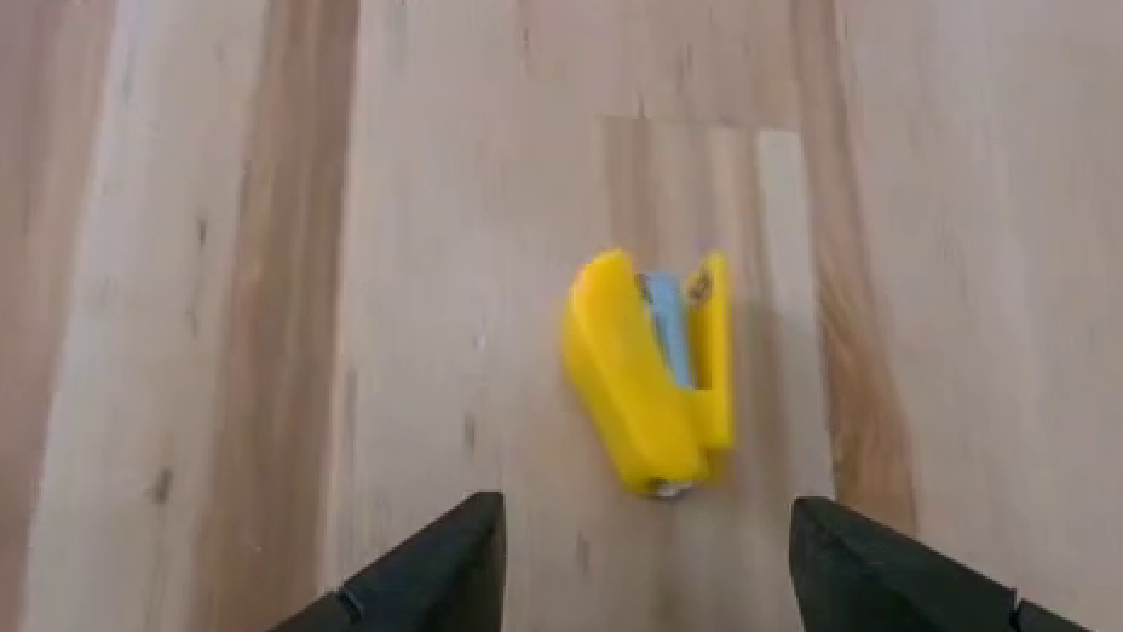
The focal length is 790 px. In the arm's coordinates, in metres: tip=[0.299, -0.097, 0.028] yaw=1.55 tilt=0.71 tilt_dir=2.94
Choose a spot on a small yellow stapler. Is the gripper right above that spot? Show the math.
Small yellow stapler: at (649, 376)
Spot straight below the gripper: (616, 575)
Error right in the picture: about 0.001 m
Error up in the picture: about 0.029 m
Picture right, in the arm's axes = (cos(yaw), sin(yaw)) = (cos(1.55), sin(1.55)) = (0.021, 1.000)
Picture up, in the arm's axes = (-sin(yaw), cos(yaw)) = (-1.000, 0.021)
Move = error right * picture right + error up * picture up = 0.001 * (0.021, 1.000) + 0.029 * (-1.000, 0.021) = (-0.029, 0.002) m
Goal = tip + move = (0.299, -0.097) + (-0.029, 0.002) = (0.270, -0.095) m
Distance to move = sqrt((-0.029)^2 + 0.002^2) = 0.029 m
Lined up (within 0.02 m)? 0.029 >= 0.02, so no
